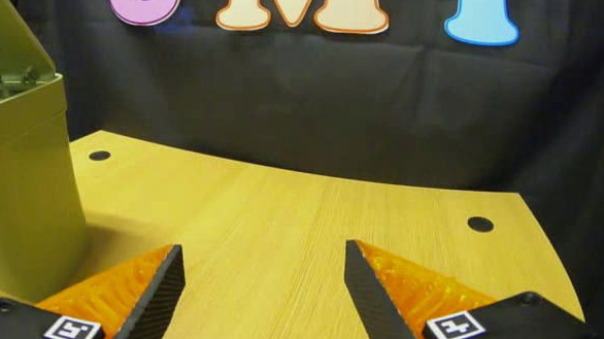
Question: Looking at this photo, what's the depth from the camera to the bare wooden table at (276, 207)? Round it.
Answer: 62 cm

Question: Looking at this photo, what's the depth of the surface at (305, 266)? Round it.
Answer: 47 cm

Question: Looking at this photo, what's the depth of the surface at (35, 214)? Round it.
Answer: 28 cm

